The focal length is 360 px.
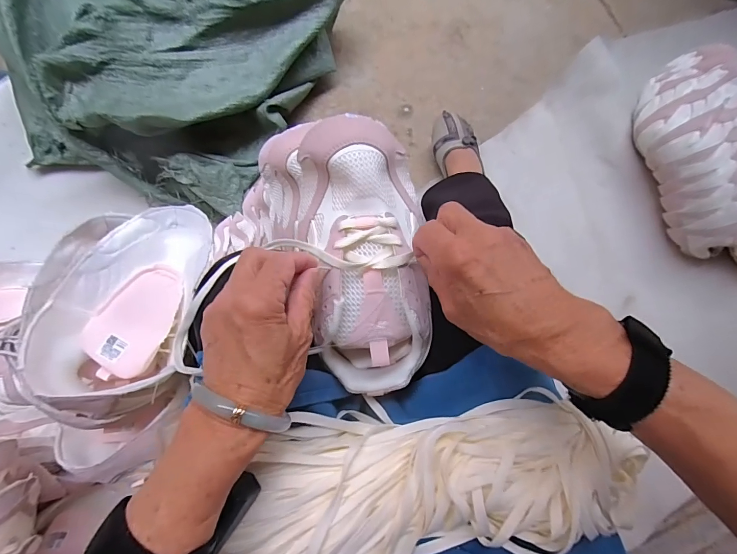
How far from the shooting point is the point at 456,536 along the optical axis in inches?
10.99

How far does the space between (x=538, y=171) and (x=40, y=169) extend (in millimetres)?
1066

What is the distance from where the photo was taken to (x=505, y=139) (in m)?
0.79

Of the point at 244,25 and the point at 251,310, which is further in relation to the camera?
the point at 244,25

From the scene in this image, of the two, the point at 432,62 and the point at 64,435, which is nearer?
the point at 64,435

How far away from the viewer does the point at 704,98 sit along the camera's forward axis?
2.181ft

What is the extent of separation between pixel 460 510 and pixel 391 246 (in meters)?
0.20

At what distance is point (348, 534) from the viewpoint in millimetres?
274

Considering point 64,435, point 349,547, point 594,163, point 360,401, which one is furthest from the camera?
point 594,163

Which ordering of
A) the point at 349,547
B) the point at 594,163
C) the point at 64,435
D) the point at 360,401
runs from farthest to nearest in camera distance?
the point at 594,163
the point at 64,435
the point at 360,401
the point at 349,547

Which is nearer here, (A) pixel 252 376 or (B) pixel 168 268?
(A) pixel 252 376

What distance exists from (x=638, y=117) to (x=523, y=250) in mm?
738

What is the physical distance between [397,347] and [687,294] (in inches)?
28.63

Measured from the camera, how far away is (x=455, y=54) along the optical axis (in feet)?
2.77

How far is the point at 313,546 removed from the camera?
0.866 ft

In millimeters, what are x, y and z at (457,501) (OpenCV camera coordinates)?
(65, 165, 267)

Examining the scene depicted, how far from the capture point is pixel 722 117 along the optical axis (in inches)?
25.58

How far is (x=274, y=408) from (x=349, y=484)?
113 mm

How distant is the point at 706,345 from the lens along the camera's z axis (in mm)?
720

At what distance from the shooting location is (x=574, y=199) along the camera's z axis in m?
0.77

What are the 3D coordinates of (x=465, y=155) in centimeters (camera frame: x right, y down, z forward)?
(18.5, -23.0, 68.6)

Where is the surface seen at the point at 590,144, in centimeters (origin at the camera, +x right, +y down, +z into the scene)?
(47.7, -28.4, 77.7)

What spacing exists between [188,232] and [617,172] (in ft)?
2.71
